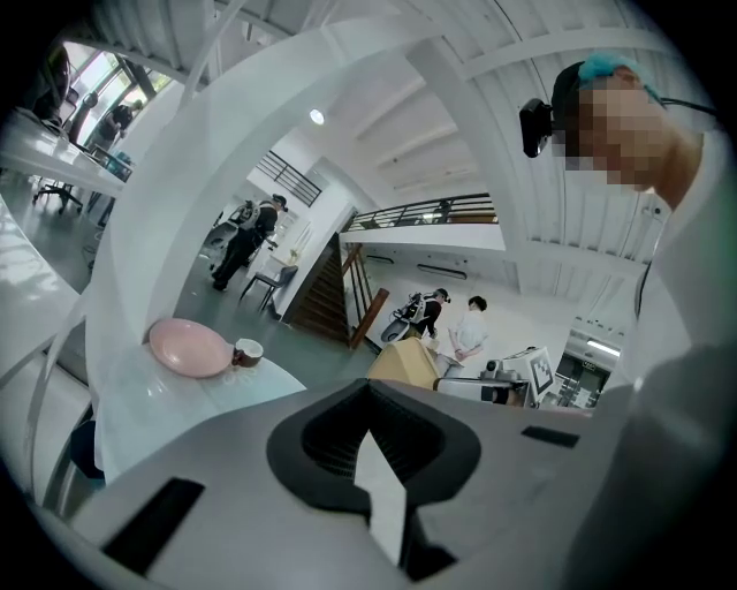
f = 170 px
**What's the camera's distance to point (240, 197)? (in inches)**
From the lens, point (240, 197) is about 172.4 inches away.

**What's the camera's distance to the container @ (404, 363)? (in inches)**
From the lens, the container @ (404, 363) is about 8.9 inches away.

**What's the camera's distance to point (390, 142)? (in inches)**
From the lens, point (390, 142) is about 179.0 inches away.

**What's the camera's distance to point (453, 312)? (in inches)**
From the lens, point (453, 312) is about 123.7 inches away.

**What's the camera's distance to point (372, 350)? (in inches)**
From the lens, point (372, 350) is about 148.2 inches away.

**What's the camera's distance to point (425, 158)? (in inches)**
From the lens, point (425, 158) is about 177.4 inches away.

